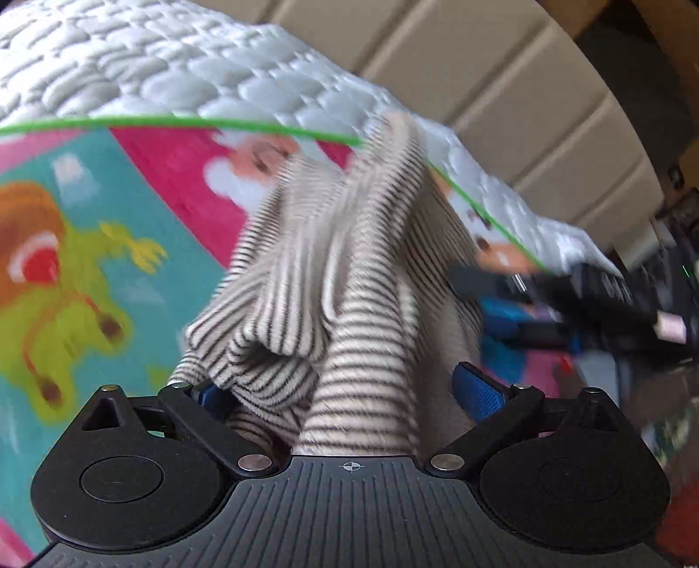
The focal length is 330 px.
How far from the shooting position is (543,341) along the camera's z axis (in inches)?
8.60

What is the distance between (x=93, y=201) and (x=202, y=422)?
151 mm

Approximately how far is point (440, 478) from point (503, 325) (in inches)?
8.18

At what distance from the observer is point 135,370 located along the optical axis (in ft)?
0.395

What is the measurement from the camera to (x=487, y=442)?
6.7 centimetres

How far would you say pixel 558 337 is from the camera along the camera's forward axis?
206mm

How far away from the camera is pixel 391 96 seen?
18.63 inches

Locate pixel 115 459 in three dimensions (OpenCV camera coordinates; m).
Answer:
(-0.052, 0.038, 0.051)

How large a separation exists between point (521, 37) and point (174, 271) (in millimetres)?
590

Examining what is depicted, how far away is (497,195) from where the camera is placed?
50.1cm

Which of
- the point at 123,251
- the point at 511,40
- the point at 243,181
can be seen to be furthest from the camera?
the point at 511,40

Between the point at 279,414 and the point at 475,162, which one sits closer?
the point at 279,414

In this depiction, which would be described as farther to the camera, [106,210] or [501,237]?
[501,237]

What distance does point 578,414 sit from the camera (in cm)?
7.1

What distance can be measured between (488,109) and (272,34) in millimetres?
379

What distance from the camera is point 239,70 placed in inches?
11.37

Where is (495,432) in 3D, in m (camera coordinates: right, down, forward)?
(0.036, 0.036, 0.071)
